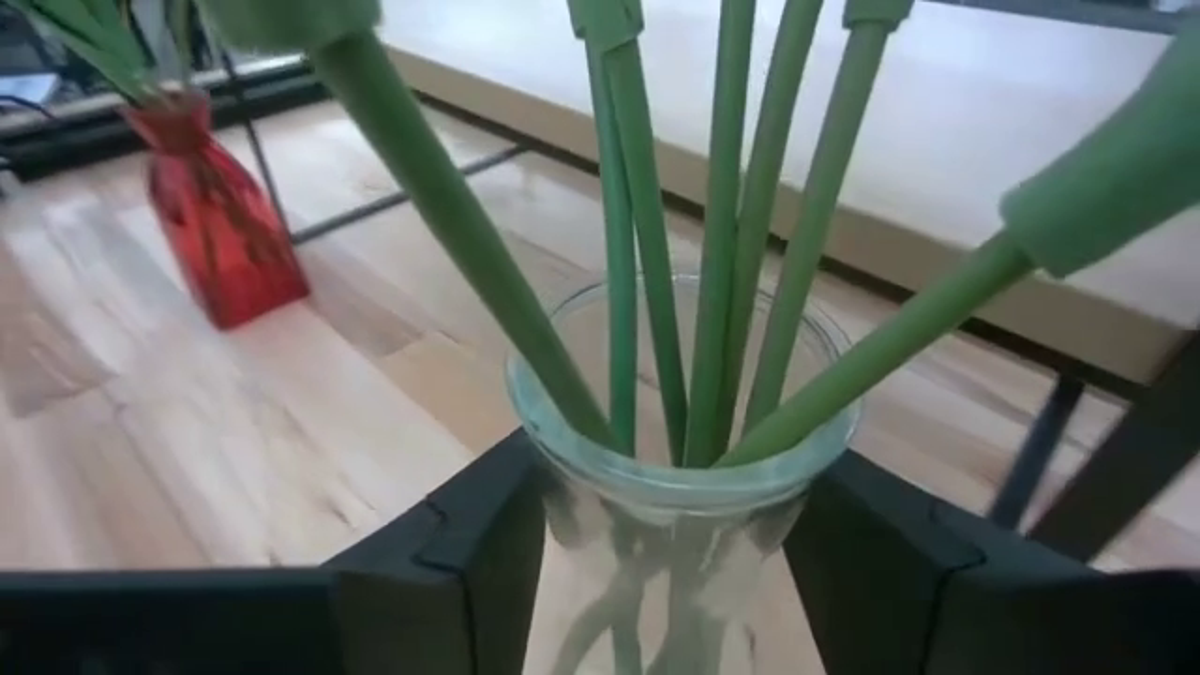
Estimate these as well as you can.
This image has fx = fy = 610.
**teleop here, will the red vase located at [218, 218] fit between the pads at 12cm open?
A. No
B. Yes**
B.

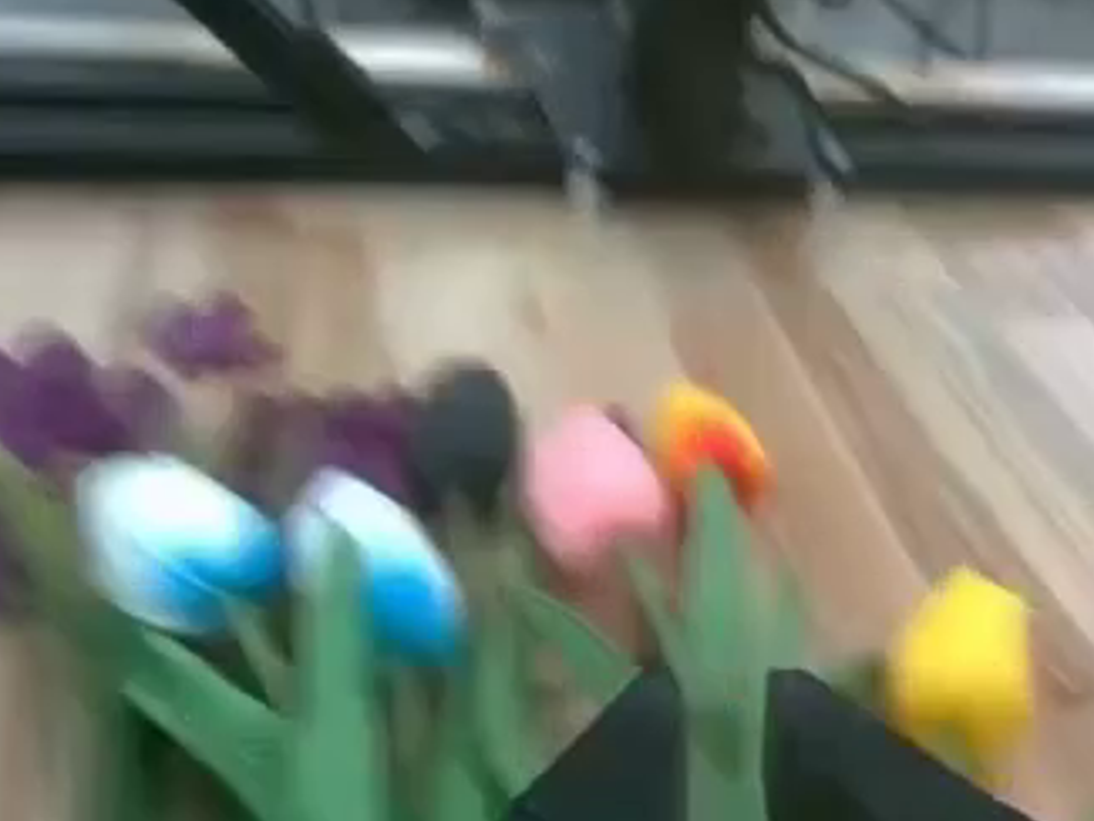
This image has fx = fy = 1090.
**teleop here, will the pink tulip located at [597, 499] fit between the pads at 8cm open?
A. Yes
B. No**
A.

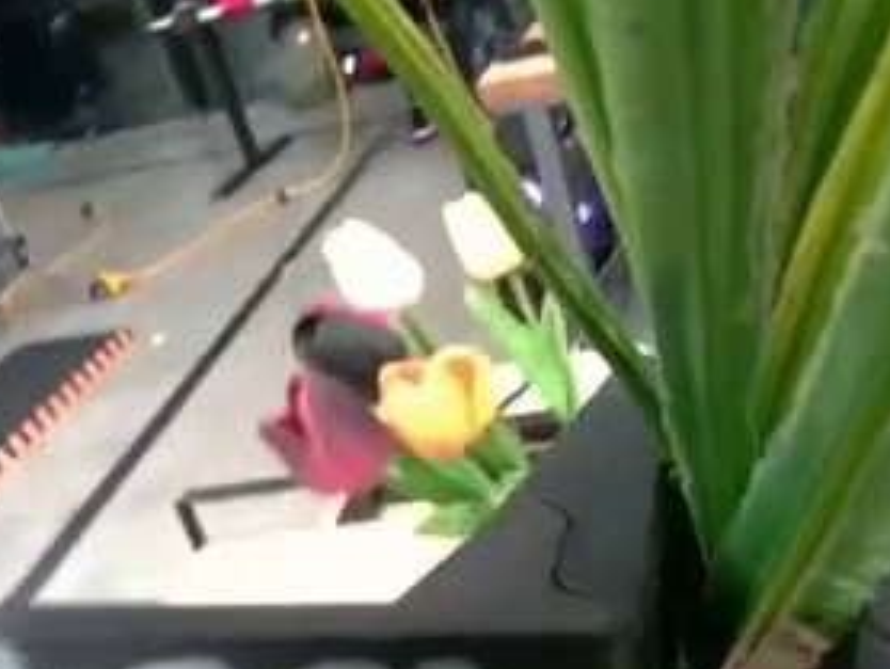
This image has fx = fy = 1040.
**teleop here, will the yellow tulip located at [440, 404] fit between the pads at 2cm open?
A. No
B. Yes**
A.

